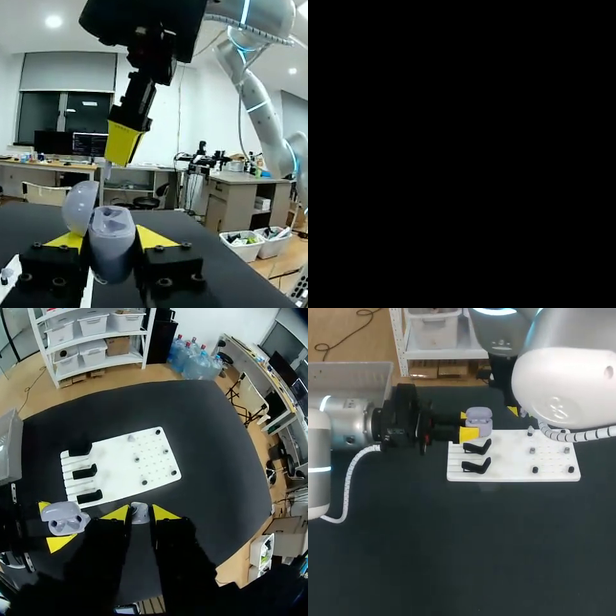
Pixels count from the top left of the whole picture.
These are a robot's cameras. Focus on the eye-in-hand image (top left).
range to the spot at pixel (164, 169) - 8 ft
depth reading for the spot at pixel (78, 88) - 9 ft
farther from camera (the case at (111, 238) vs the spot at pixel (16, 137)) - the spot at pixel (16, 137)
